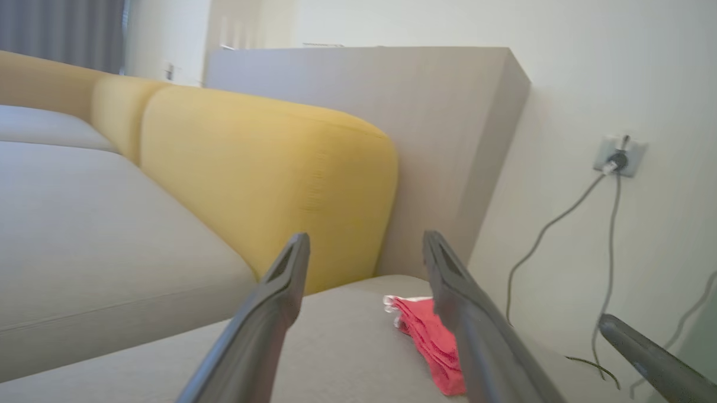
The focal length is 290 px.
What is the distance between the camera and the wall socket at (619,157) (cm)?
67.7
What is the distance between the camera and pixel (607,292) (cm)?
69.5
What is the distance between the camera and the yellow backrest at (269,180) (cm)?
61.3
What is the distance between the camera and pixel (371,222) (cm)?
70.8
